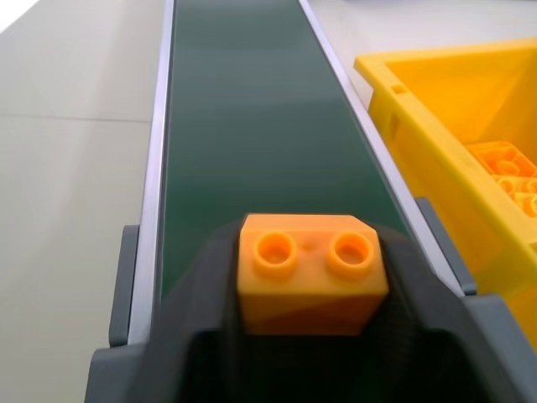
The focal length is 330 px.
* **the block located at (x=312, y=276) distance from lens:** 7 cm
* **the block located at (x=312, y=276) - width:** 3 cm
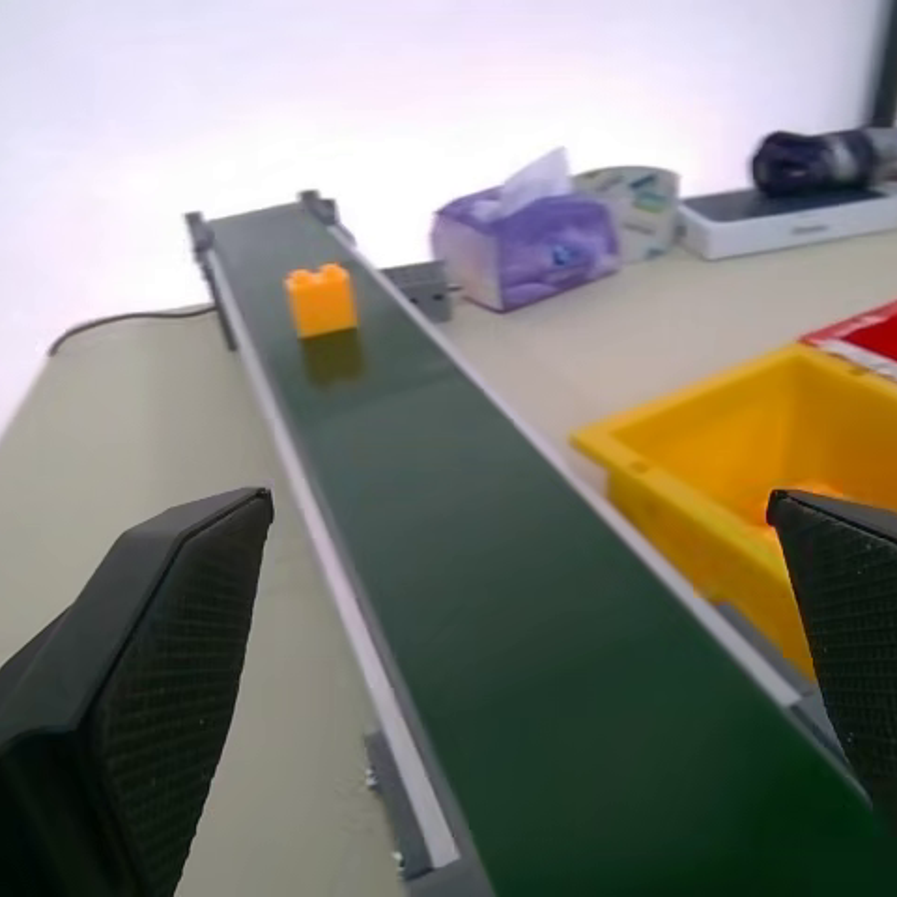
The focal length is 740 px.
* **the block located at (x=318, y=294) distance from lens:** 37 cm
